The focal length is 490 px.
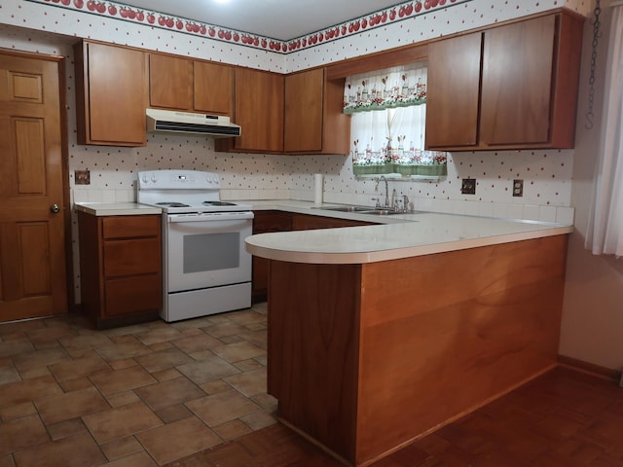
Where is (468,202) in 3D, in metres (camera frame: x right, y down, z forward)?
(1.15, -0.22, 3.56)

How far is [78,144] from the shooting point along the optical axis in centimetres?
395

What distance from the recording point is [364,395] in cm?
195

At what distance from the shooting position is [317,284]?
205cm

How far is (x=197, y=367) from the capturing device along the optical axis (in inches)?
117

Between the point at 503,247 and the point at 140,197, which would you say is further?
the point at 140,197

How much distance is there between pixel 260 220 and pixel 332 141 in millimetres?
966

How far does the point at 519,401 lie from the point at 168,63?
3.56 metres

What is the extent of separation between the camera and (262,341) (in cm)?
341

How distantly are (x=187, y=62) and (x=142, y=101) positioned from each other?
0.54 meters

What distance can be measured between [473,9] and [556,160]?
1139 mm

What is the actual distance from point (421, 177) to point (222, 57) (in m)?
2.10

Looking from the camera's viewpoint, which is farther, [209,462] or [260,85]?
[260,85]

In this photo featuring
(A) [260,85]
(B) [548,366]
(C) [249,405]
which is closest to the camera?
(C) [249,405]

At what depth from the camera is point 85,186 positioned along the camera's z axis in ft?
13.2

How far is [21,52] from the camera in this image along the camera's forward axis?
11.9 ft

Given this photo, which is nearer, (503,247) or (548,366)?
(503,247)

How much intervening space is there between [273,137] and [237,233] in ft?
3.82

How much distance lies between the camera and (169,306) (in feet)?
12.4

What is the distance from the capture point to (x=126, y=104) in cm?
385

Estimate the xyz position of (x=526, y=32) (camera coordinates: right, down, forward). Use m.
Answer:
(1.26, -1.18, 2.87)

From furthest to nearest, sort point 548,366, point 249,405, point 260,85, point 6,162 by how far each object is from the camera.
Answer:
point 260,85 > point 6,162 > point 548,366 > point 249,405

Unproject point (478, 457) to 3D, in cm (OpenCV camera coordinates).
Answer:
(71, 96, 208)
